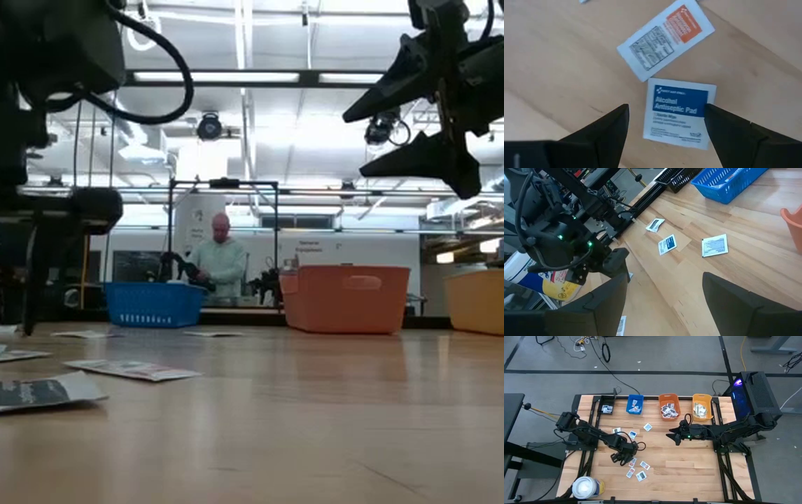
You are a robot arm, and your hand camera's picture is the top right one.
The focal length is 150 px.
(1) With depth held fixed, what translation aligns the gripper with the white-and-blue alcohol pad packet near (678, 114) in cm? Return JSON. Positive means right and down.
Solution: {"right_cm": 0.9, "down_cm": 0.5}
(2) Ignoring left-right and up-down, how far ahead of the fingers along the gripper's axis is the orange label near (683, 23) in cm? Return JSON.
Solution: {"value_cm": 1.7}
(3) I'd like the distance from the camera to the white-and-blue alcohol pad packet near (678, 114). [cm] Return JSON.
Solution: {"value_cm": 11.6}
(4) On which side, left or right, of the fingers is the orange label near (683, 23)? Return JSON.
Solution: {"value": "right"}
